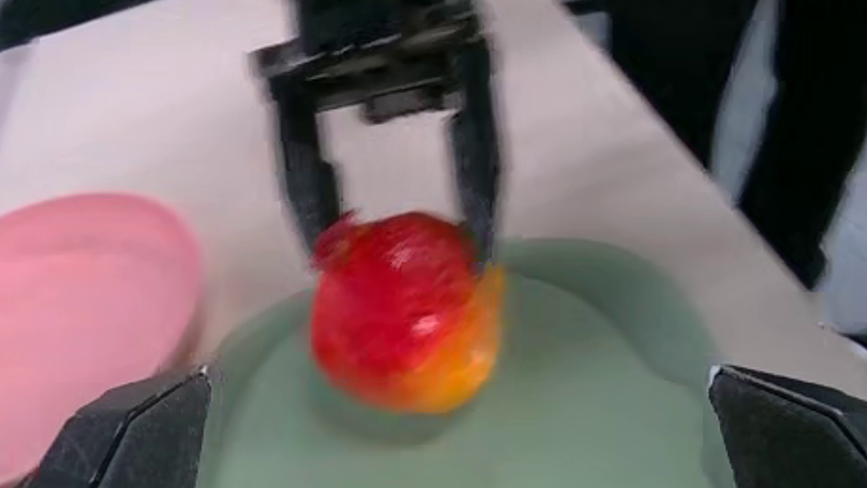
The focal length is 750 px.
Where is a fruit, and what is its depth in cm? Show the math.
Location: (404, 328)
Opposite edges: (400, 409), (412, 213)
Size in the image = √((412 − 400)² + (409 − 213)²) = 196 px
Actual size ≈ 6.8 cm
Distance = focal length × actual size / size in the image = 750 × 6.8 / 196 = 26.0 cm
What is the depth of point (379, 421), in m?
0.282
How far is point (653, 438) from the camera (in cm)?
25.3
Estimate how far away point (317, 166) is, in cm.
25.9
